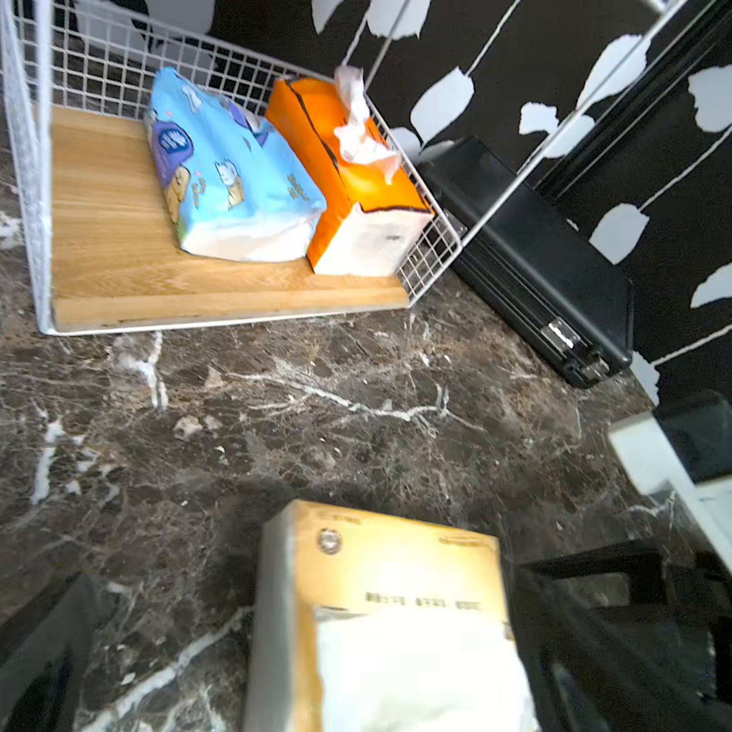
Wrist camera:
[request] Of the two sideways gaps around the light blue pack, is the gap to the left border the larger one?
[reply] No
[request] Hooking the light blue pack and towing it rightward across the picture would take it which way, away from the centre or toward the centre?
[reply] Toward the centre
